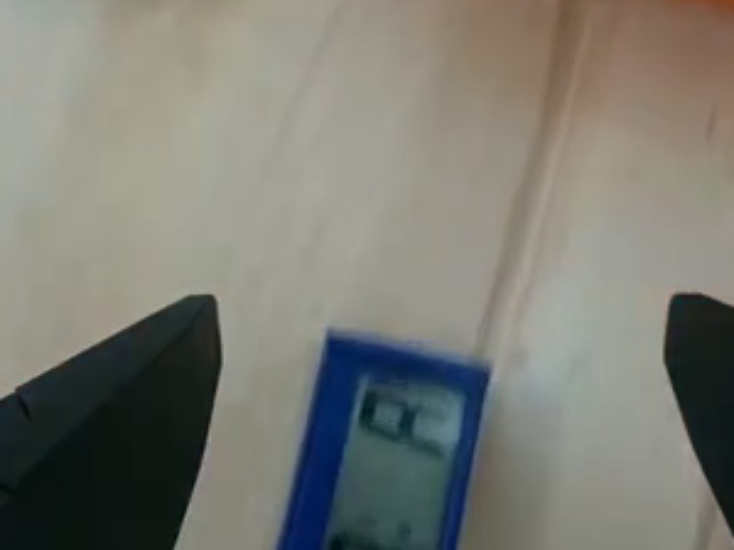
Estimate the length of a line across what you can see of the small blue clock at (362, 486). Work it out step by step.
True size ≈ 3.5 cm
Edges: (295, 472), (463, 508)
Size in the image = sqrt((463 - 295)^2 + (508 - 472)^2) = 172 px
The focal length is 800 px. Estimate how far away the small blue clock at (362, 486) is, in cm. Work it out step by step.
Distance from the camera = focal length * true size / size in the image = 800 * 3.5 / 172 = 16.3 cm
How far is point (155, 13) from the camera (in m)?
0.196
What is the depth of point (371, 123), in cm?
19.1
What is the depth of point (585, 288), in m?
0.181
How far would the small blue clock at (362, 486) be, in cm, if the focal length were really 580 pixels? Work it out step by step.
Distance from the camera = focal length * true size / size in the image = 580 * 3.5 / 172 = 11.8 cm
